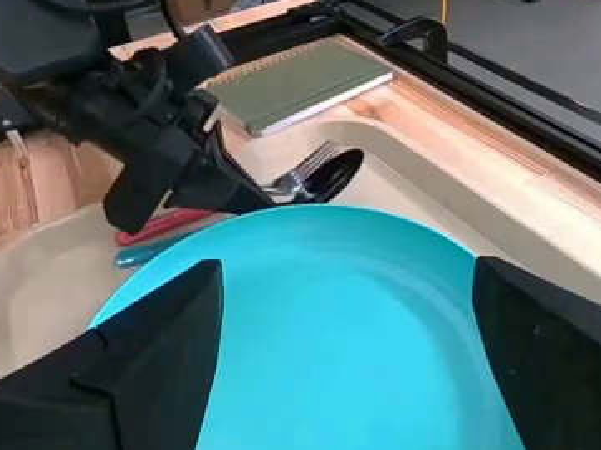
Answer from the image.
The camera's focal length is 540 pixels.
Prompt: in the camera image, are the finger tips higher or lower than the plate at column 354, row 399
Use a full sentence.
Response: The finger tips are higher in the camera image.

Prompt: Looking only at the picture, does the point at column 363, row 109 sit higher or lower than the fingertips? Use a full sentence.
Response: The point at column 363, row 109 is higher in the picture.

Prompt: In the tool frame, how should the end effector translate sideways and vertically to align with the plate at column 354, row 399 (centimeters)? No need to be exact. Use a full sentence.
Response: To line the gripper up with the plate at column 354, row 399 in its own frame, it should move 2 cm to the right and 16 cm down.

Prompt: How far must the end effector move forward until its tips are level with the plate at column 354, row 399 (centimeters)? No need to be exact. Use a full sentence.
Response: Depth-wise, along the approach, the plate at column 354, row 399 lies in front of the fingers by 15 cm.

